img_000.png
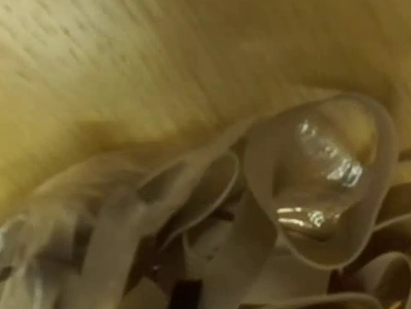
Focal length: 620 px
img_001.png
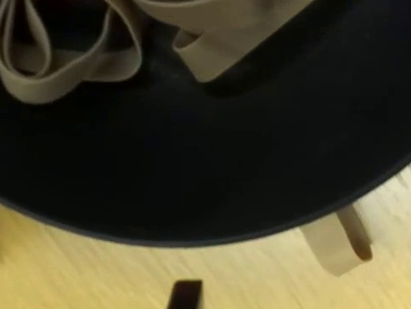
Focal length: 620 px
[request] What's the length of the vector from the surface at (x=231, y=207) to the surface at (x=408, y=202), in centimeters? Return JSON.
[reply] {"estimate_cm": 7.9}
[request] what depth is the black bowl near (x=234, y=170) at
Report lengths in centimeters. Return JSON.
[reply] {"estimate_cm": 17.4}
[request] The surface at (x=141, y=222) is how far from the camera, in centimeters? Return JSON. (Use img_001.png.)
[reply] {"estimate_cm": 16.1}
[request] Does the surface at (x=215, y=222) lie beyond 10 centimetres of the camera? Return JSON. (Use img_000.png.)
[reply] {"estimate": true}
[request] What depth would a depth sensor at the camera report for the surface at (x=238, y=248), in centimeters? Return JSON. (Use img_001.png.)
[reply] {"estimate_cm": 23.1}
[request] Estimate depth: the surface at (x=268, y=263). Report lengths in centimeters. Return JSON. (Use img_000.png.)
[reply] {"estimate_cm": 16.2}
